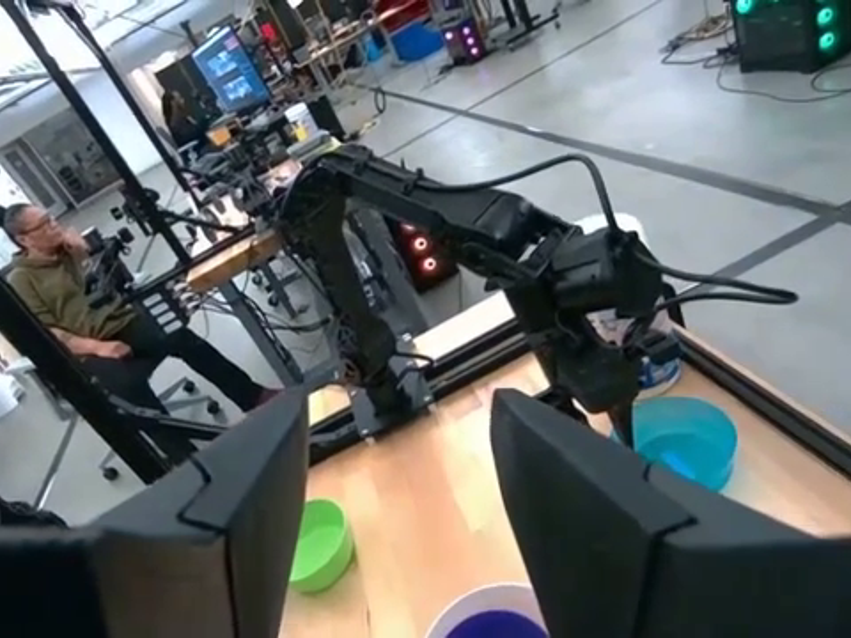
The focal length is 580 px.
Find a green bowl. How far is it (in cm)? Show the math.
Pixel: (325, 546)
Edges: (316, 590), (334, 503)
Size in the image = sqrt((334 - 316)^2 + (590 - 503)^2) = 89 px
True size: about 10.6 cm
Depth = focal length * true size / size in the image = 580 * 10.6 / 89 = 69.1 cm
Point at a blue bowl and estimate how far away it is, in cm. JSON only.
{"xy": [683, 427], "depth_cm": 62.0}
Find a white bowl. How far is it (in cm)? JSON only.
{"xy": [506, 596], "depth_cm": 53.4}
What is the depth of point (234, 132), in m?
3.328
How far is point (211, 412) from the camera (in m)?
2.926
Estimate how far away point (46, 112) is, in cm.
462.6
